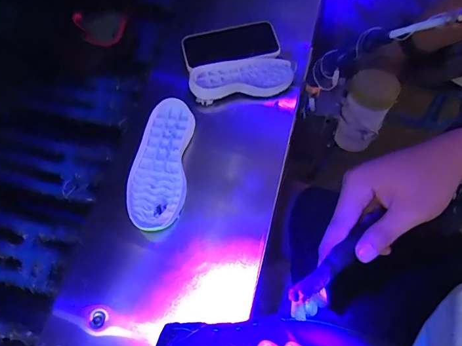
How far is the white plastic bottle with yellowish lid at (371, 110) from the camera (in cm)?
66.4
